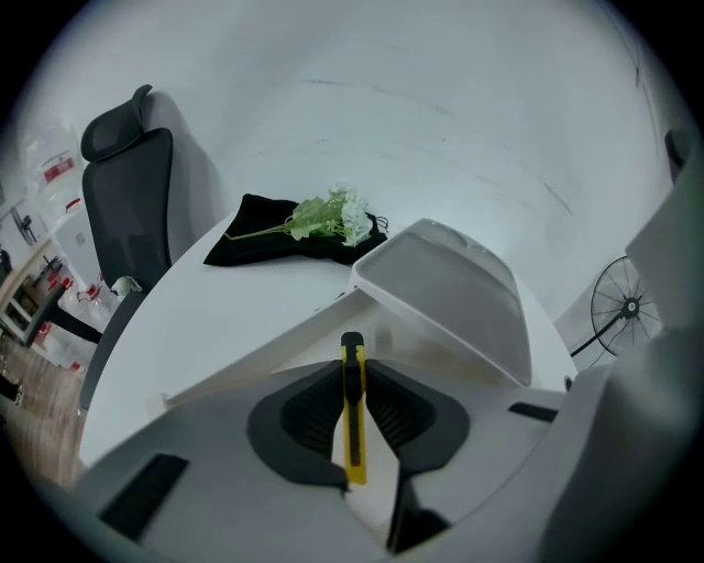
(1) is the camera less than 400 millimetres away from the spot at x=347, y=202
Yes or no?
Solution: Yes
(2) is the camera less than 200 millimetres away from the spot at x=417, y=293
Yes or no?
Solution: Yes
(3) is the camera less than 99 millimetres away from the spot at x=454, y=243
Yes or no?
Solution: No
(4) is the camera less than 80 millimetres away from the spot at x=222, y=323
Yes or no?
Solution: No
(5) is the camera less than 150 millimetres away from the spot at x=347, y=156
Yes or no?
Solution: No
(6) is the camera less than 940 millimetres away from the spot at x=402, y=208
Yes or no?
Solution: Yes
